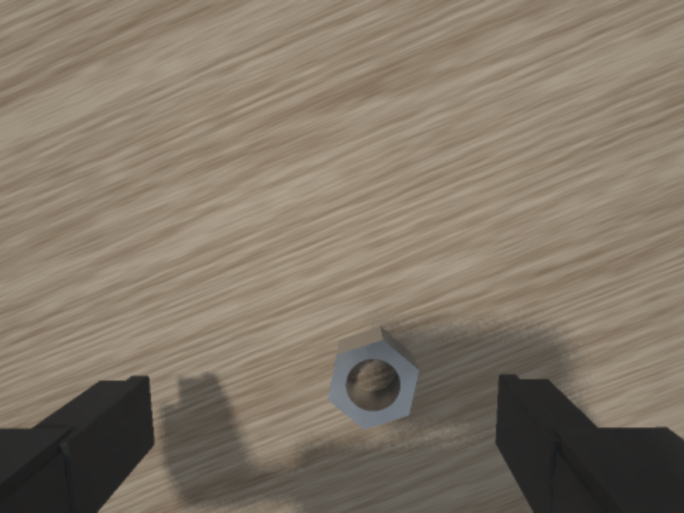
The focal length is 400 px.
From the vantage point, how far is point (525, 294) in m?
0.129

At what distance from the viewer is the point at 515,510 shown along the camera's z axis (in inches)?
5.45

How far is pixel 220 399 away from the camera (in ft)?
0.455

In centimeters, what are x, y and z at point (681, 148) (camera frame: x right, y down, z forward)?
(10.8, -3.4, 12.0)

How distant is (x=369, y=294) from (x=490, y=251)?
0.042 m

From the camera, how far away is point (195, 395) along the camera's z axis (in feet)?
0.456

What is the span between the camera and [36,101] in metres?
0.129

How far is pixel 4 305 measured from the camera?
0.138m

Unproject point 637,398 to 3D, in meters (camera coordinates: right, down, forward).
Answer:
(0.102, 0.049, 0.131)

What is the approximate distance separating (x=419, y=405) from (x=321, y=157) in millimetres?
90

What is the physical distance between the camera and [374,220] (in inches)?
5.05

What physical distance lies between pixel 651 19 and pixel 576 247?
72 millimetres

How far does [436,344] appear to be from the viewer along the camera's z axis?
0.132 meters

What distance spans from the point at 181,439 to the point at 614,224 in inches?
6.45

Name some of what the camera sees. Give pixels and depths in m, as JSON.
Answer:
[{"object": "nut", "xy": [374, 401], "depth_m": 0.128}]
